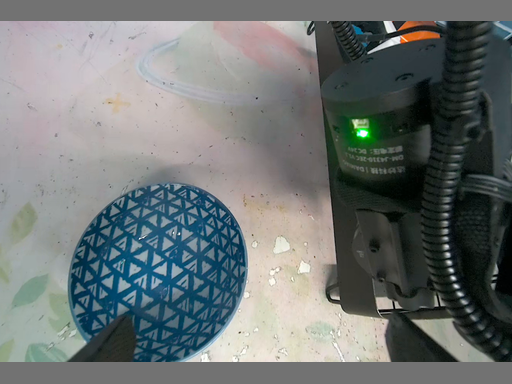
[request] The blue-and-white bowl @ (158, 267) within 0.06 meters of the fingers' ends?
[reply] No
